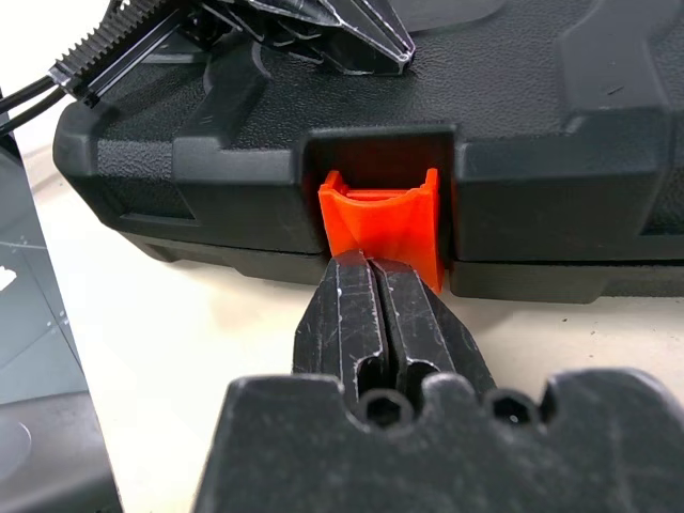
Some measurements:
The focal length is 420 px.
How far from the camera would you say the spot at pixel (644, 134) is in centimetres? Answer in JSON. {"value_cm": 7.7}
Tell me if the spot at pixel (155, 191) is farther away than the spot at pixel (433, 423). Answer in JSON. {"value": true}
Who is nearer to the camera, the spot at pixel (504, 447) or the spot at pixel (213, 323)? Answer in JSON. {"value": "spot at pixel (504, 447)"}
Give me the depth of the spot at pixel (173, 50). (in centimetres) Answer in JSON. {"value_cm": 15.3}
depth of the spot at pixel (374, 127)
(in centimetres) Answer in JSON. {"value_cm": 9.5}
